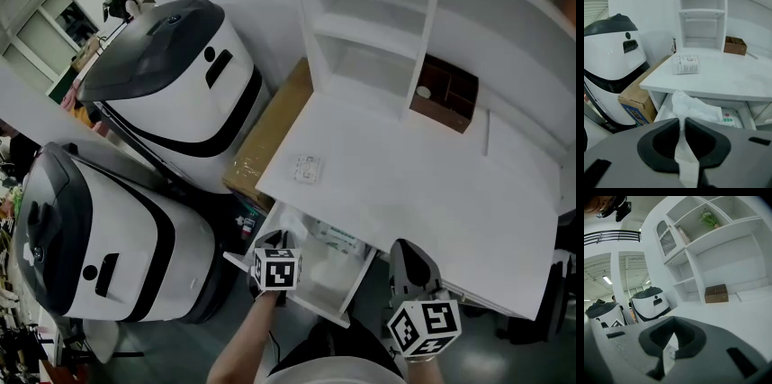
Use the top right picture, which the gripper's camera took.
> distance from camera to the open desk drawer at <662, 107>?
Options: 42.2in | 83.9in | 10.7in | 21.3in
10.7in
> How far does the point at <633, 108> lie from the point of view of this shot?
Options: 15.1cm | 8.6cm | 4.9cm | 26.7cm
26.7cm
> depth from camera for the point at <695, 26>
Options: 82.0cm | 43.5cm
43.5cm
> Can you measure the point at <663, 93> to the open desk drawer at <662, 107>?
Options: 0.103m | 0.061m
0.061m
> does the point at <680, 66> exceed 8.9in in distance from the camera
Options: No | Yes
No
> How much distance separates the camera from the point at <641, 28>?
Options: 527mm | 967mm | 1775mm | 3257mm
527mm
